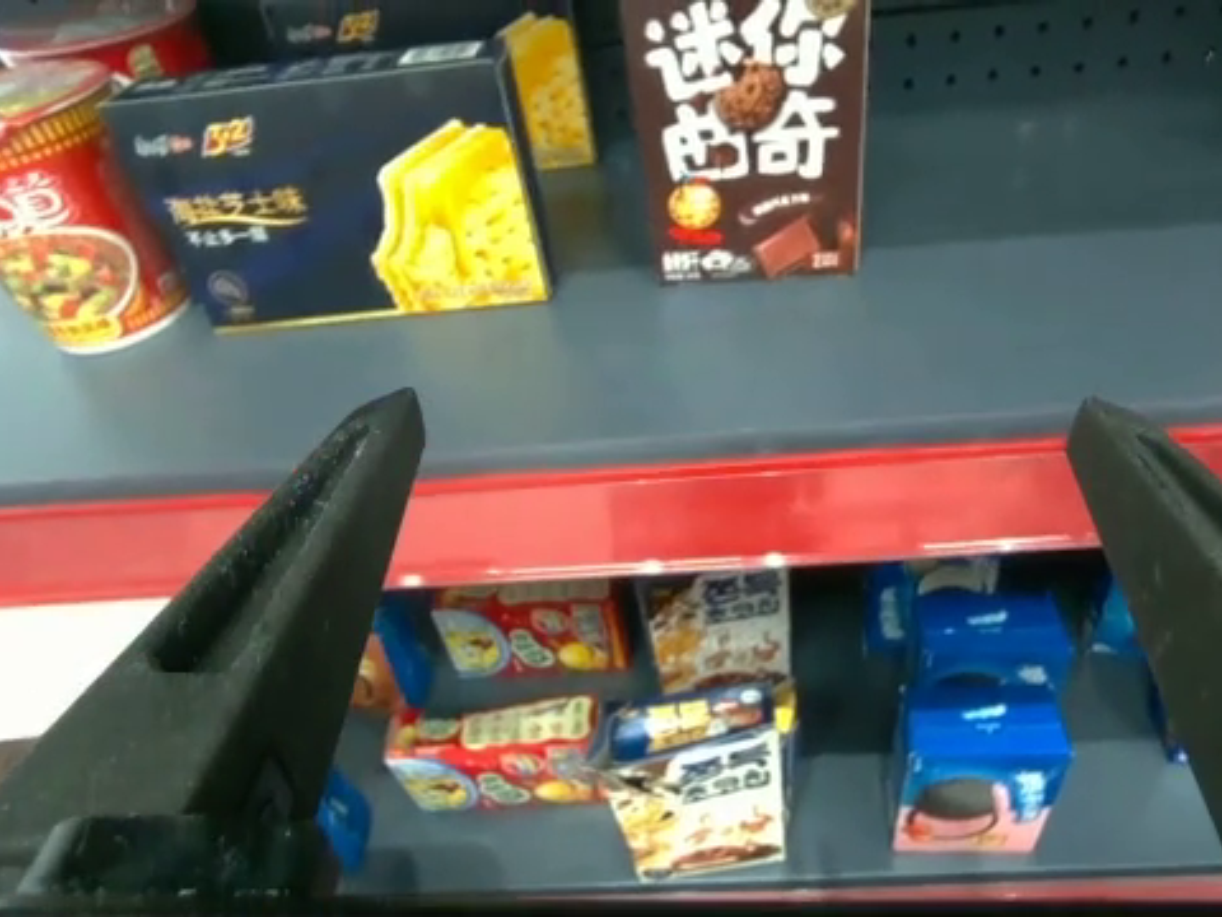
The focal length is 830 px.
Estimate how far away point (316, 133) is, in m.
0.319
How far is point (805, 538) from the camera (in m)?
0.302
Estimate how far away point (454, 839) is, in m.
0.625
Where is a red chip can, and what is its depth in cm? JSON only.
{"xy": [26, 189], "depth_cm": 32.7}
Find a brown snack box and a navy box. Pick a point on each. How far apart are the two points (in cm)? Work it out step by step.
Brown snack box: at (744, 64), depth ≈ 30.7 cm
Navy box: at (332, 174), depth ≈ 32.9 cm
Difference in the image plane ≈ 16.7 cm
Depth difference = 32.9 - 30.7 = 2.2 cm
Distance = √(difference in the image plane² + depth difference²) = √(16.7² + 2.2²) = 16.8 cm
